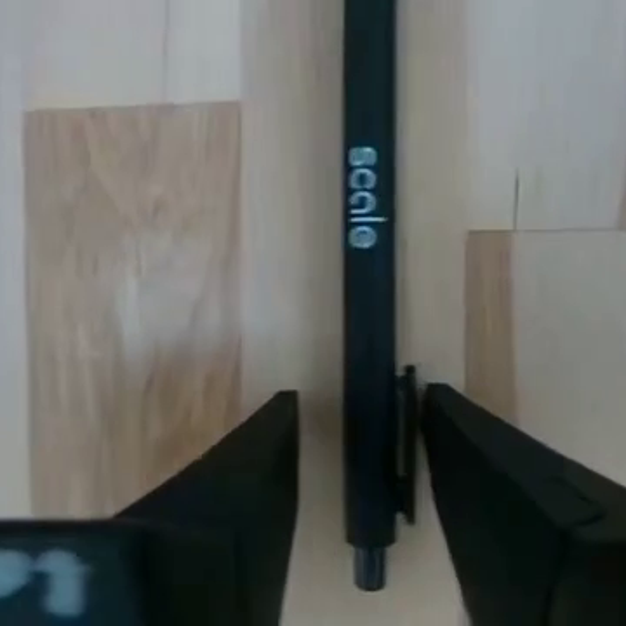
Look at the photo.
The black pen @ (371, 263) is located 31 mm from the end effector's fingertips.
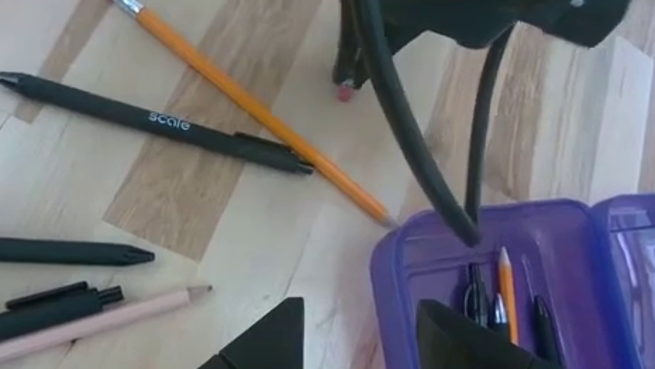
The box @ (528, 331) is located 198 mm from the end effector's fingertips.
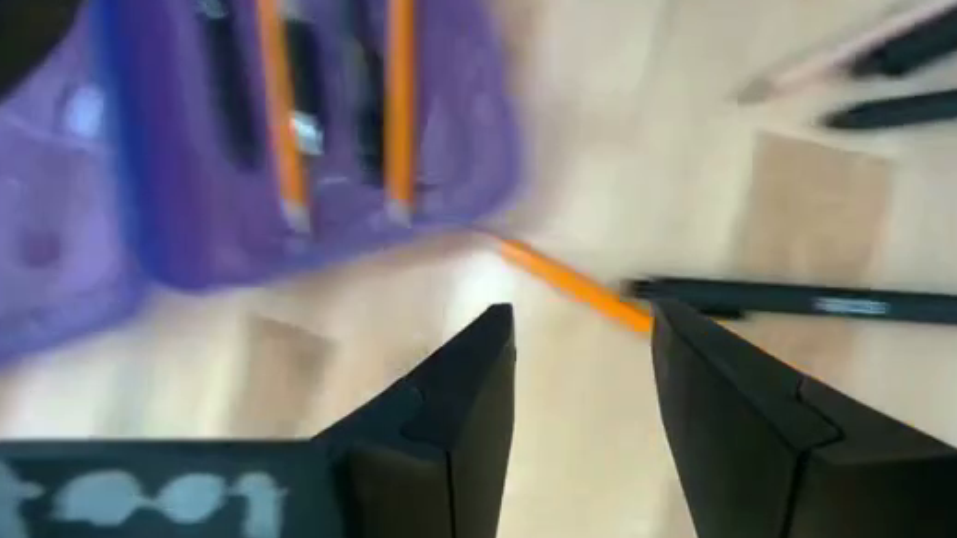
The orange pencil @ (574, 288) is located 101 mm from the end effector's fingertips.
